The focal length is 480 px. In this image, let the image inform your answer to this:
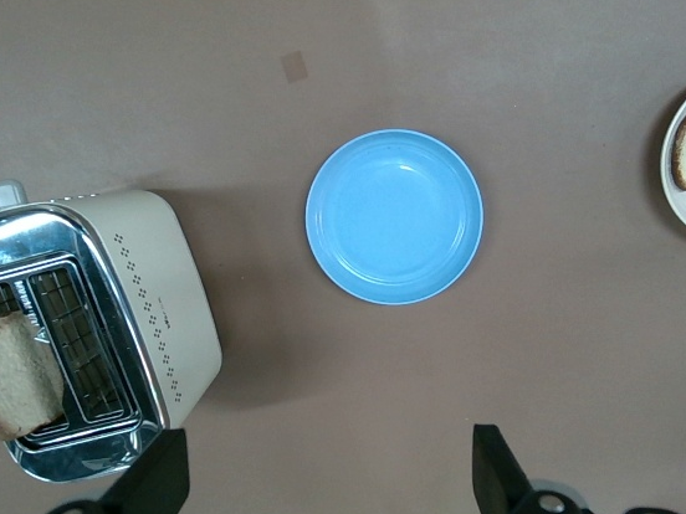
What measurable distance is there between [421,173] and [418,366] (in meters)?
0.239

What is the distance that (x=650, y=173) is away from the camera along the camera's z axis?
1.750 feet

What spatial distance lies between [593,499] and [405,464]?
256 millimetres

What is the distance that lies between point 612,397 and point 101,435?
57.7 cm

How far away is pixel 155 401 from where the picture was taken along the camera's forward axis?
1.417 feet

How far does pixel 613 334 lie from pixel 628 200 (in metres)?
0.165

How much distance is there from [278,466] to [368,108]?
467mm

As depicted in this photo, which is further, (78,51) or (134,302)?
(78,51)

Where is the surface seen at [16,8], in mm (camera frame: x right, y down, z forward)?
(-356, -272, 537)

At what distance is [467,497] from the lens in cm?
63.2

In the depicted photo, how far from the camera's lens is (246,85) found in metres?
0.539

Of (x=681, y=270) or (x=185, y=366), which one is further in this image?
(x=681, y=270)

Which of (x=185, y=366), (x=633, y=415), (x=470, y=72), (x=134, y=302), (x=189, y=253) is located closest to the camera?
(x=134, y=302)

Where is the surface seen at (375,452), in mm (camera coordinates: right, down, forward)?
(43, 255, 625)

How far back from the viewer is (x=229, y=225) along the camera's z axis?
57.3cm

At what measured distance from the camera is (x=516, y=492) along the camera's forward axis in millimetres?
112

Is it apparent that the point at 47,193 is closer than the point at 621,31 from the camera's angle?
No

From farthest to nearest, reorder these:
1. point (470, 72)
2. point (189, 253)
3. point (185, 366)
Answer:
1. point (189, 253)
2. point (470, 72)
3. point (185, 366)

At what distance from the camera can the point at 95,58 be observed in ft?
1.783

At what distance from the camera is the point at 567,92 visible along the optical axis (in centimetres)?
52.1

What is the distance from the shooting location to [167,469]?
0.450ft

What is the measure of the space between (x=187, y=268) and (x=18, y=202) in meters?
0.166

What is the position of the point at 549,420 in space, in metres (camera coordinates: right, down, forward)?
(0.265, 0.209, 0.602)
